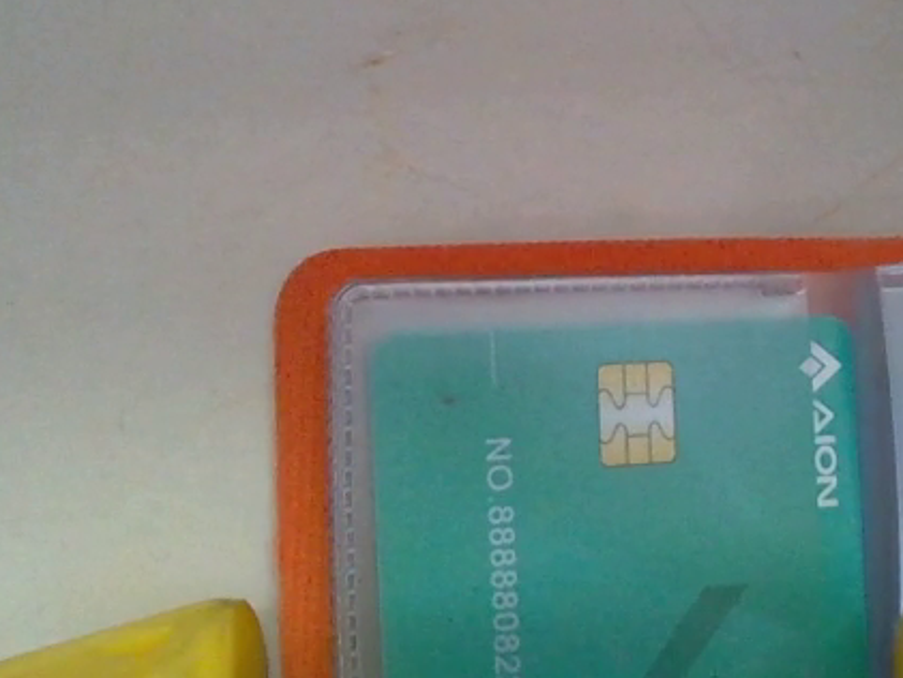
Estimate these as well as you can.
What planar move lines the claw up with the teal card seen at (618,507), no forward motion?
0.2 inches to the right, 0.6 inches up
